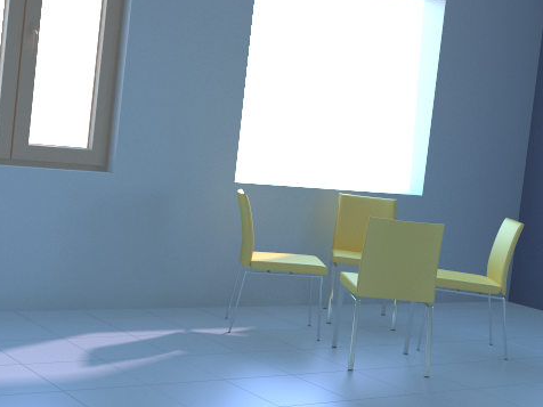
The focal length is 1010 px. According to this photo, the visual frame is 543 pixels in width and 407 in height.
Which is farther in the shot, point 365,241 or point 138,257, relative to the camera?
point 138,257

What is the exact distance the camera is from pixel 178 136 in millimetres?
5430

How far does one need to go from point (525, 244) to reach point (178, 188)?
2.83 metres

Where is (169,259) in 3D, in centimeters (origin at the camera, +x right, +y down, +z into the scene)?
(-55, 30, 549)

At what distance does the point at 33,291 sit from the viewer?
506 centimetres

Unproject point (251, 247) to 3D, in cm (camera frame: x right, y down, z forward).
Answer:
(-10, 22, 505)

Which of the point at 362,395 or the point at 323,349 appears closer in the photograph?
the point at 362,395

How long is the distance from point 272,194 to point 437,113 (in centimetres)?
139

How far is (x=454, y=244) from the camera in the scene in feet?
22.3

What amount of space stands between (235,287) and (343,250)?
33.8 inches

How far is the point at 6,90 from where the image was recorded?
4.90 meters

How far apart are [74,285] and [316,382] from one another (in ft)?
5.08

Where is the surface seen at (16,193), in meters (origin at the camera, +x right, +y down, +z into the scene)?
(-1.24, -0.05, 4.94)

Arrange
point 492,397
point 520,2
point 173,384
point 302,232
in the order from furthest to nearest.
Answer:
point 520,2
point 302,232
point 492,397
point 173,384

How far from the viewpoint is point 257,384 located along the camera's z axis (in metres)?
4.11

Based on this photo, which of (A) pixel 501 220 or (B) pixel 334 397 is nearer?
(B) pixel 334 397

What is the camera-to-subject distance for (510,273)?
717 centimetres

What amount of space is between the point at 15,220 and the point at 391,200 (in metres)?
2.23

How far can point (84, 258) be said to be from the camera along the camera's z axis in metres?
5.20

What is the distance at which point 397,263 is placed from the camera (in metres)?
4.54

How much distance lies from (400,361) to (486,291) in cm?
64

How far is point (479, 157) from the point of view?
269 inches

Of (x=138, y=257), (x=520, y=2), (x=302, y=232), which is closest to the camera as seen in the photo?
(x=138, y=257)
